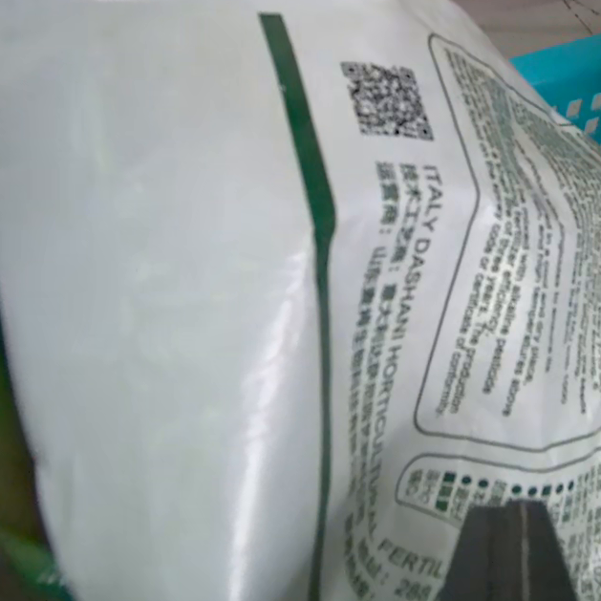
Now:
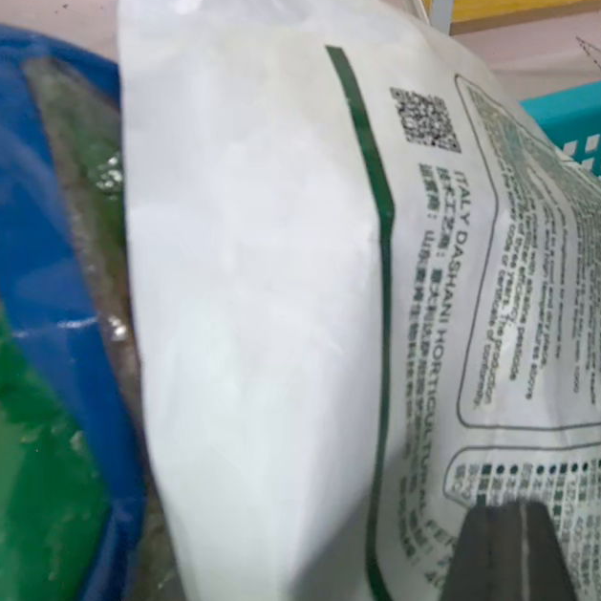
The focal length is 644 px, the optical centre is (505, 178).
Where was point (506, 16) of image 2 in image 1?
out of view
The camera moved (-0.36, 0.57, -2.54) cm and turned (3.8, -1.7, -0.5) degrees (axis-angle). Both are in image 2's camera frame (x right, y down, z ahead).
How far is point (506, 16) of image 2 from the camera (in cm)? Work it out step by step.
In image 1: out of view, so can't triangulate
Depth by eye ≈ 36.1 cm
